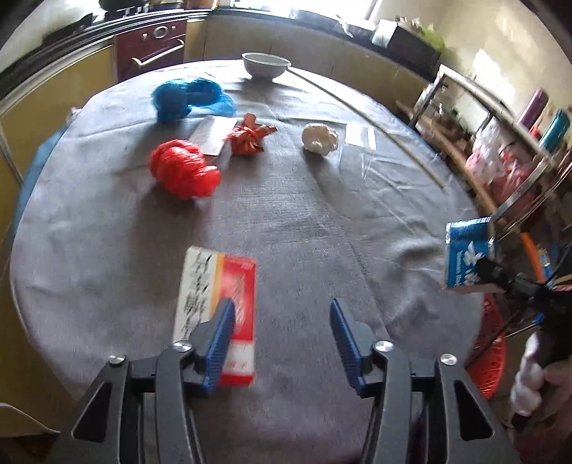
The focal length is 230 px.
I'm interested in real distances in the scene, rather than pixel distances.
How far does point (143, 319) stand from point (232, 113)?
330mm

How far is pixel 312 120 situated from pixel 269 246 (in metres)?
0.286

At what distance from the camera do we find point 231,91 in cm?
39.2

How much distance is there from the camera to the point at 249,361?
0.366 feet

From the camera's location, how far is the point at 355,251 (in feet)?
0.776

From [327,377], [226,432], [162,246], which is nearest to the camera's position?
[226,432]

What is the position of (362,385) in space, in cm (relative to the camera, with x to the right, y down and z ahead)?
(2.6, 5.1, 6.1)

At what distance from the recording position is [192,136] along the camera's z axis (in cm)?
25.2

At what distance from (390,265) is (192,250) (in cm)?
20.7

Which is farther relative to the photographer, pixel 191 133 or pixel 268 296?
pixel 191 133

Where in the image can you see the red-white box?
(214, 302)

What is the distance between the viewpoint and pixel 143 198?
0.205 m

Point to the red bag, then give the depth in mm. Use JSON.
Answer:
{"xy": [183, 169], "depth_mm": 187}

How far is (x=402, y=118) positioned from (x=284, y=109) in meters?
1.327

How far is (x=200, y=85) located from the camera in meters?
0.272

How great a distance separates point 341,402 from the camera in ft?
0.476

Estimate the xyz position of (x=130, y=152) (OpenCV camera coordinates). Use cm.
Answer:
(-20.2, -10.8, 23.7)

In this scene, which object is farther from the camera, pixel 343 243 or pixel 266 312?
pixel 343 243

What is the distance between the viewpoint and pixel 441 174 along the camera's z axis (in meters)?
0.426
